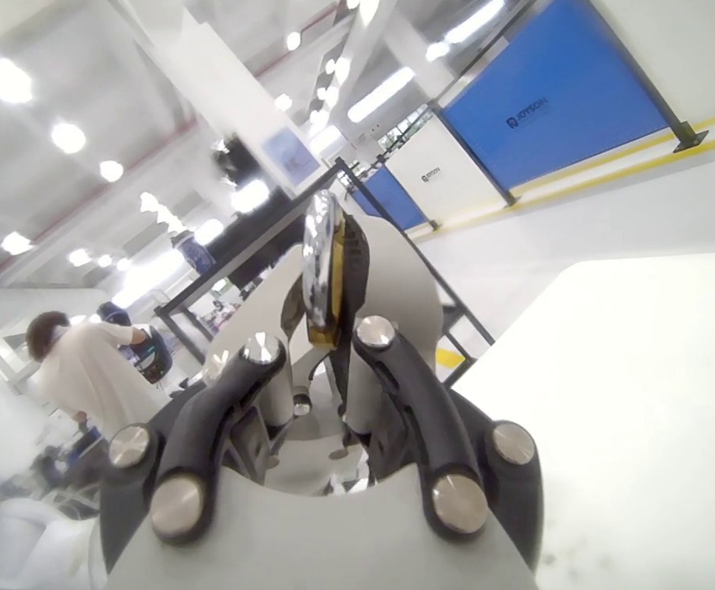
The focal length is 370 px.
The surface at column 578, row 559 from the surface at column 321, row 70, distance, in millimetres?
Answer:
Estimated: 6762 millimetres.
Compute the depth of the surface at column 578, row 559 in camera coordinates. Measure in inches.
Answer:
The depth is 12.8 inches.
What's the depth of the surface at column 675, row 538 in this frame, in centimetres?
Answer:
It's roughly 28.7 centimetres from the lens.
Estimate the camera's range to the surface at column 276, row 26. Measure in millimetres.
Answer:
Looks like 4278 millimetres.
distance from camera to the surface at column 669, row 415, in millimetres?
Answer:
I'd say 362 millimetres.
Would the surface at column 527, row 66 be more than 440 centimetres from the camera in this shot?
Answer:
nope
